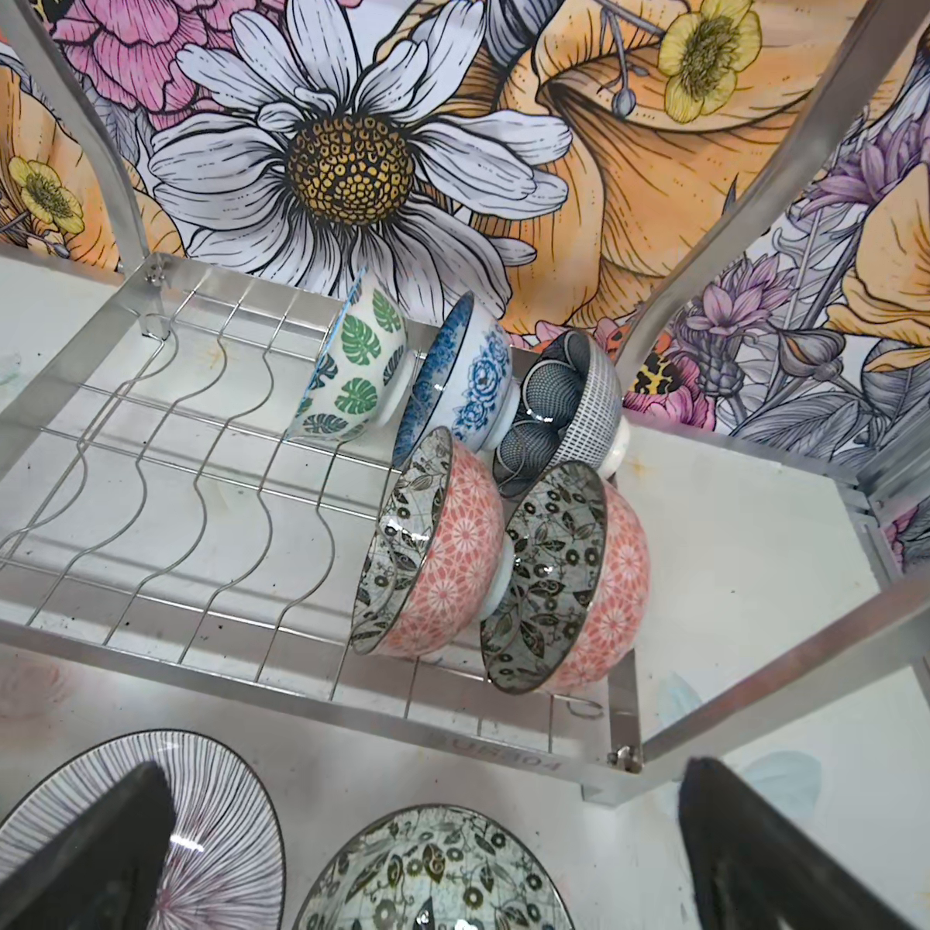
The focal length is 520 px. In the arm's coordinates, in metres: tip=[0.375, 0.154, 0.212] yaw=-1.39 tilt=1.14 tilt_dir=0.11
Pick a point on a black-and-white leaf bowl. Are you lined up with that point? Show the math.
Black-and-white leaf bowl: at (438, 878)
Going straight down, the gripper lands at: (361, 872)
Offset right in the picture ≈ 0.035 m
Offset up in the picture ≈ -0.001 m
Picture right, in the arm's axes = (cos(yaw), sin(yaw)) = (cos(-1.39), sin(-1.39)) = (0.180, -0.984)
Picture up, in the arm's axes = (-sin(yaw), cos(yaw)) = (0.984, 0.180)
Move = offset right × picture right + offset up × picture up = 0.035 × (0.180, -0.984) + (-0.001) × (0.984, 0.180) = (0.005, -0.035) m
Goal = tip + move = (0.375, 0.154) + (0.005, -0.035) = (0.380, 0.119) m
Length of the move = √(0.005² + (-0.035)²) = 0.035 m
Lined up (within 0.02 m)? 0.035 ≥ 0.02, so no
